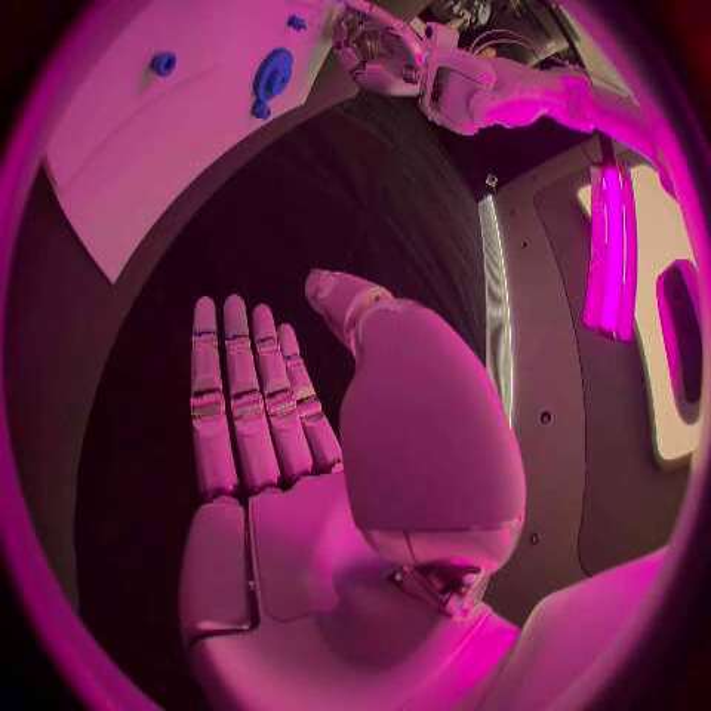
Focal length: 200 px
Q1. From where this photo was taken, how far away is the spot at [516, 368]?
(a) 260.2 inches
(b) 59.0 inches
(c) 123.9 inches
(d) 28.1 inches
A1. b

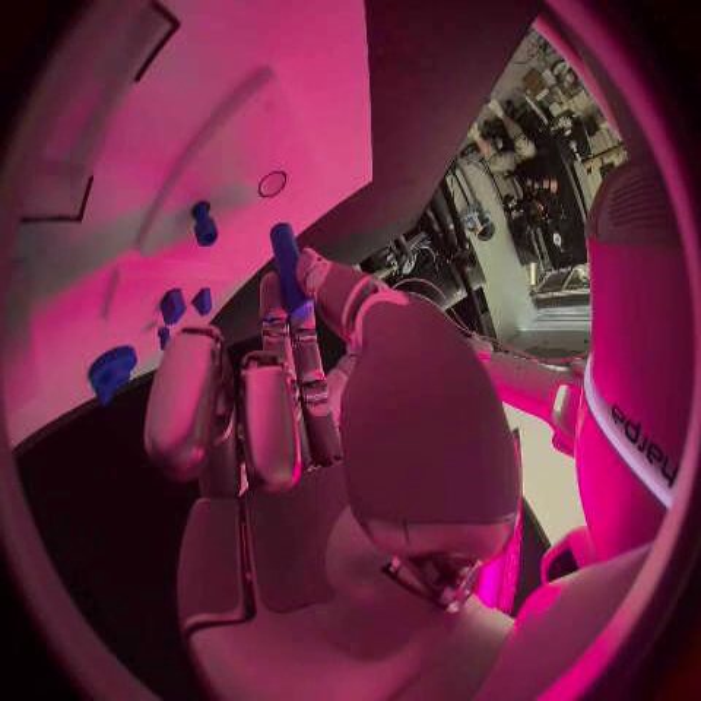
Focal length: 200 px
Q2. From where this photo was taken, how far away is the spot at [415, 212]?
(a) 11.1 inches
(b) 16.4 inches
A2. b

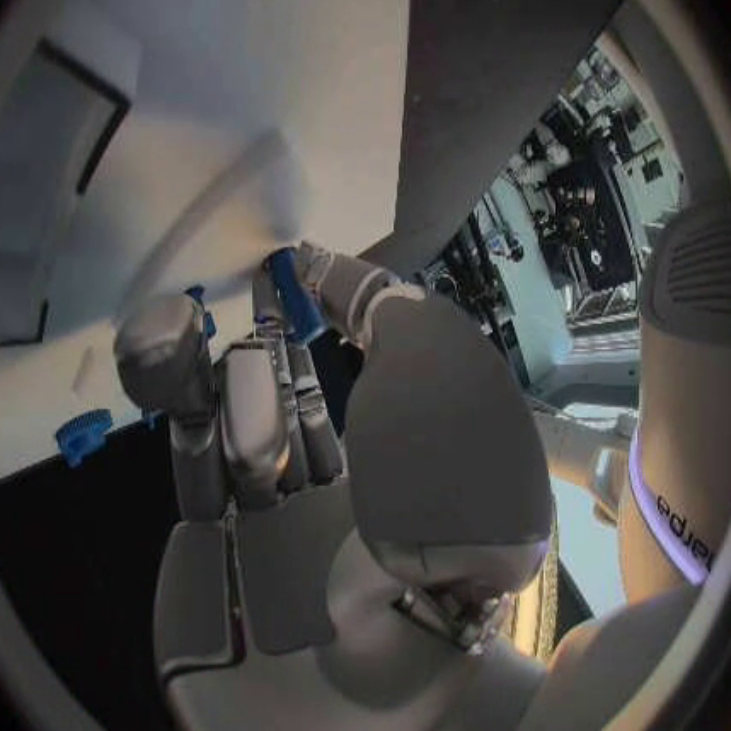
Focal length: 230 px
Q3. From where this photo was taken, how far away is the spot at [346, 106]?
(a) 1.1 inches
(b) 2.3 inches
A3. b

